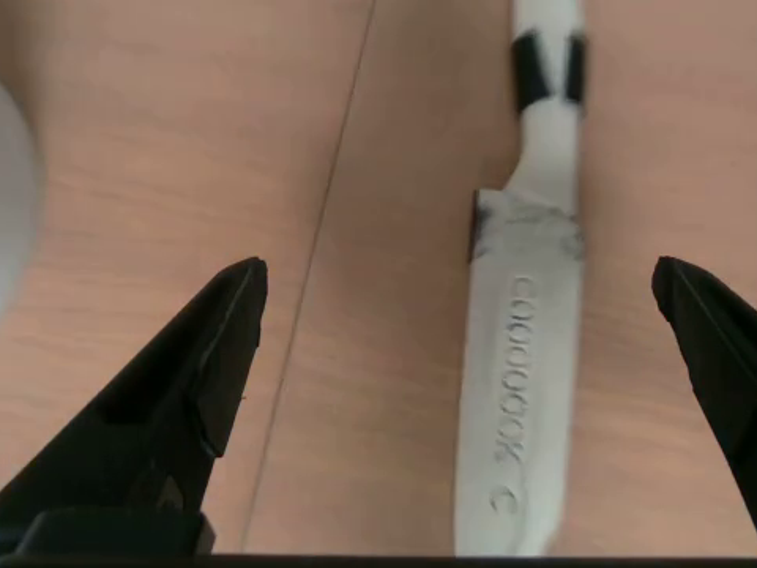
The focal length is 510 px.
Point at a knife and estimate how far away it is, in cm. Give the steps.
Location: (530, 393)
Edges: (470, 274), (580, 282)
Span in pixels = sqrt((580 - 470)^2 + (282 - 274)^2) = 110 px
Real span: about 4.5 cm
Depth = focal length * real span / span in pixels = 510 * 4.5 / 110 = 20.9 cm
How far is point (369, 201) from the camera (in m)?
0.228
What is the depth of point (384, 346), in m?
0.213
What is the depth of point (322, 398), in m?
0.209
